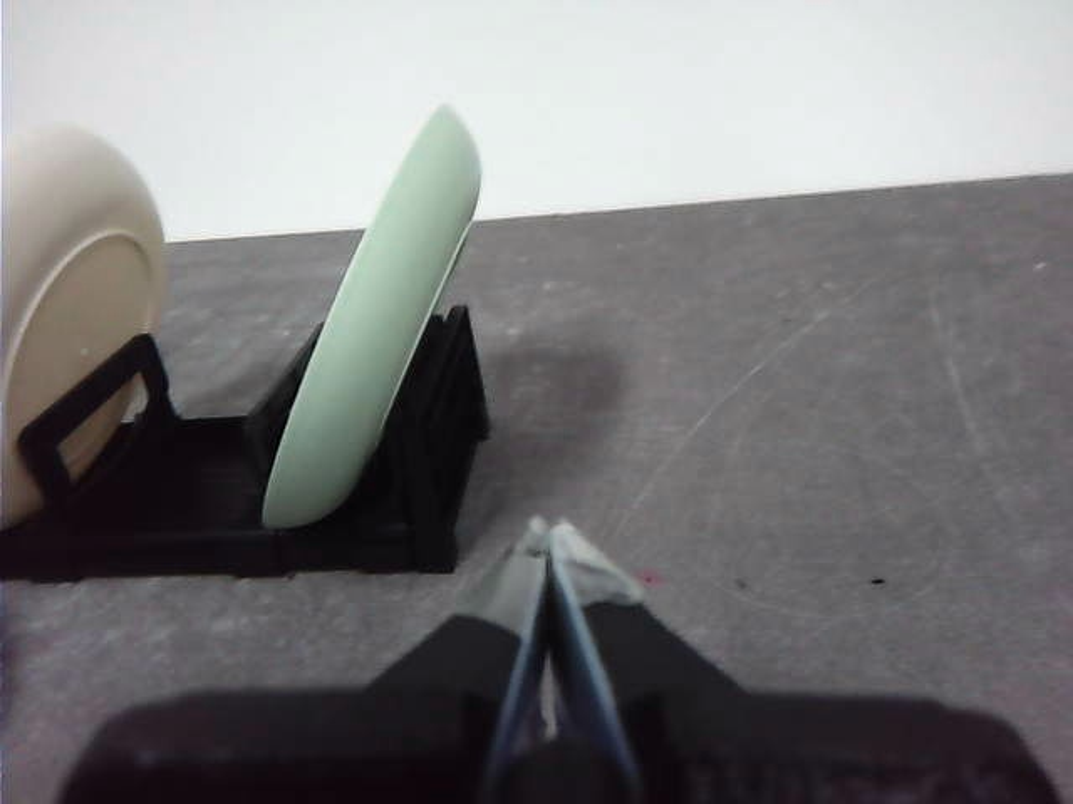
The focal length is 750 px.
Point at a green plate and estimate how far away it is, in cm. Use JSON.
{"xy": [408, 252], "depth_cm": 25.8}
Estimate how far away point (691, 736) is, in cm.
5.5
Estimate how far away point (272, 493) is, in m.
0.271
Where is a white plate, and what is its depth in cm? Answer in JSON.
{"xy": [84, 238], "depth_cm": 32.1}
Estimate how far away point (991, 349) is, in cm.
43.7
